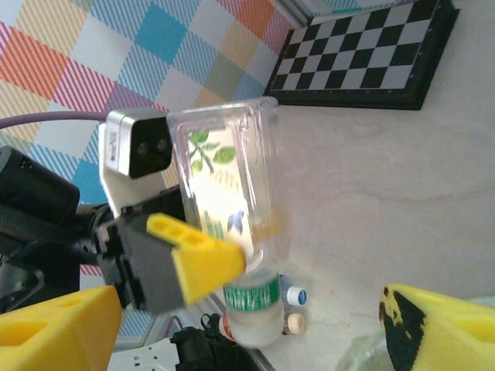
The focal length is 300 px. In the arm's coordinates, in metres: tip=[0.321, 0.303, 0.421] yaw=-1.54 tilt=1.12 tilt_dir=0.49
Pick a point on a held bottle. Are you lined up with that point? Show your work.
Held bottle: pixel (232, 209)
Spot straight below the gripper: (483, 332)
Gap right in the image ≈ -0.042 m
Gap up in the image ≈ 0.054 m
Image right, in the arm's axes = (cos(yaw), sin(yaw)) = (cos(-1.54), sin(-1.54)) = (0.031, -1.000)
Image up, in the arm's axes = (-sin(yaw), cos(yaw)) = (1.000, 0.031)
Move = gap right × image right + gap up × image up = -0.042 × (0.031, -1.000) + 0.054 × (1.000, 0.031) = (0.053, 0.044) m
Target = tip + move = (0.321, 0.303) + (0.053, 0.044) = (0.374, 0.347) m
Distance to move = √(0.053² + 0.044²) = 0.069 m
Lined up (within 0.02 m)? 0.069 ≥ 0.02, so no
